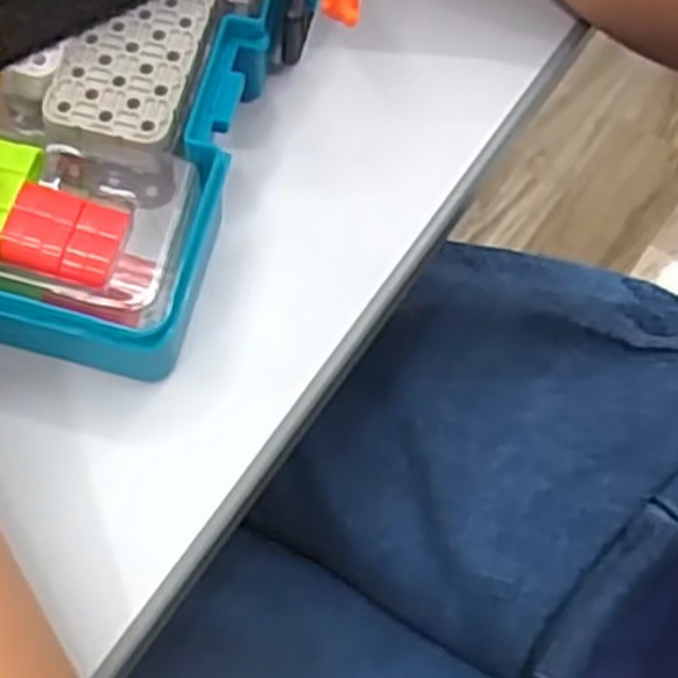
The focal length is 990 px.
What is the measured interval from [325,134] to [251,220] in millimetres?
42

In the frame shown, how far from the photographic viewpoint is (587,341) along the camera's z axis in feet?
1.49

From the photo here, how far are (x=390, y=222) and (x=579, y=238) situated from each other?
0.76 m

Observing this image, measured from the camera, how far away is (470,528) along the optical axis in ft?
1.43

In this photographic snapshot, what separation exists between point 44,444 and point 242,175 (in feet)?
0.35

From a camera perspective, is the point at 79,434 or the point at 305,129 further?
the point at 305,129

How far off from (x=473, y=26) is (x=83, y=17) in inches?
5.42

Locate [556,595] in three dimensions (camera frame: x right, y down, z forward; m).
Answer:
(0.086, 0.104, 0.413)

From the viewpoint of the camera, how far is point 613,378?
1.476ft

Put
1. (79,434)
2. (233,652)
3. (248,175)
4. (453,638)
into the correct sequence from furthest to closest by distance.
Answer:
(453,638), (233,652), (248,175), (79,434)

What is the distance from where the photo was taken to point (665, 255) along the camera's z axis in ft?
3.40

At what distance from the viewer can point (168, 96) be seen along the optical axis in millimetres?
285

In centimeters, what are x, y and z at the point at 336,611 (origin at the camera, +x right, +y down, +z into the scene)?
(-0.2, 12.3, 44.8)

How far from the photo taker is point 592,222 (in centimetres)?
105.3

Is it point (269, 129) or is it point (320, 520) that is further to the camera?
point (320, 520)

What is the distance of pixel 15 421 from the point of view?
283 mm

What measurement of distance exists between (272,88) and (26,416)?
0.14 metres

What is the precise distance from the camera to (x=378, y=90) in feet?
1.12

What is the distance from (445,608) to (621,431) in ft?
0.35

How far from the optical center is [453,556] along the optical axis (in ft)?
1.44

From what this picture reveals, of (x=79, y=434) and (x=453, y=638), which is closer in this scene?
(x=79, y=434)

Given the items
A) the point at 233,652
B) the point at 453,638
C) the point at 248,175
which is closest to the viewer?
the point at 248,175

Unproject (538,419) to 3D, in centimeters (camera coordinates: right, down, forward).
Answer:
(8.5, 3.5, 44.2)
